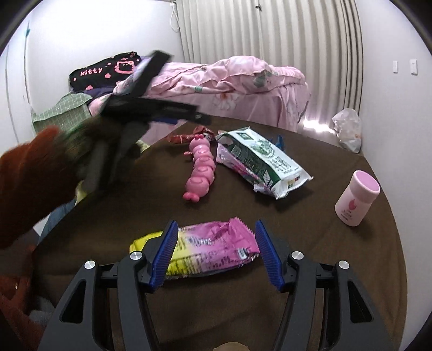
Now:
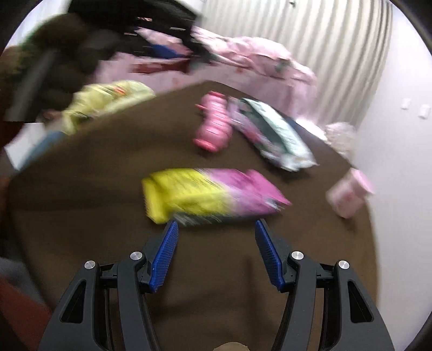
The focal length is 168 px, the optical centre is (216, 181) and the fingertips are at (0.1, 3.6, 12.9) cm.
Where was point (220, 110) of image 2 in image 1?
[203, 153]
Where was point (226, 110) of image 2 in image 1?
[209, 151]
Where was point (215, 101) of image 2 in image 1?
[199, 144]
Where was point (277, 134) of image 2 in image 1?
[265, 162]
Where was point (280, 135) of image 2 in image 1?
[268, 162]
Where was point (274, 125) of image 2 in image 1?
[260, 152]
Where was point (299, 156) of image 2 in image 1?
[290, 178]
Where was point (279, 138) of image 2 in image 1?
[268, 165]
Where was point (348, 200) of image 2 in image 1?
[352, 207]
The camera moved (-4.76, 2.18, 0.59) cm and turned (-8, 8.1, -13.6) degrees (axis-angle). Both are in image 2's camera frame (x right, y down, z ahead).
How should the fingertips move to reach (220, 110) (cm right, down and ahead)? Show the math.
In image 1: (203, 153)
Lens distortion: small
Without the rotation = (203, 153) rotated by (8, -8.1, 13.6) degrees = (188, 122)
Shift in x = 188 - 220 = -32 px
Pixels from centre = 188 - 216 = -28 px
Depth = (focal length * move right - pixels from centre * move ahead) / shift = (168 * (-4.76) - (-28) * 0.59) / (-32) = (-799.68 - (-16.52)) / (-32) = -783.16 / (-32) = 24.5 cm
Right of the camera: about 0.5 cm
Down from the camera: about -11.1 cm
Offset = (right, down, depth) - fingertips = (0.5, -11.1, 24.5) - (0.1, 3.6, 12.9) = (0.4, -14.7, 11.6) cm
Would closing now pinch that exact spot? no
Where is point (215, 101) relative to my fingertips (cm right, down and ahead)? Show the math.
In image 1: (199, 144)
Lens distortion: small
Without the rotation = (199, 144) rotated by (8, -8.1, 13.6) degrees = (186, 111)
Shift in x = 186 - 215 = -29 px
Pixels from centre = 186 - 216 = -30 px
Depth = (focal length * move right - pixels from centre * move ahead) / shift = (168 * (-4.76) - (-30) * 0.59) / (-29) = (-799.68 - (-17.7)) / (-29) = -781.98 / (-29) = 27.0 cm
Right of the camera: about -0.2 cm
Down from the camera: about -14.0 cm
Offset = (right, down, depth) - fingertips = (-0.2, -14.0, 27.0) - (0.1, 3.6, 12.9) = (-0.3, -17.6, 14.1) cm
Would closing now pinch that exact spot? no
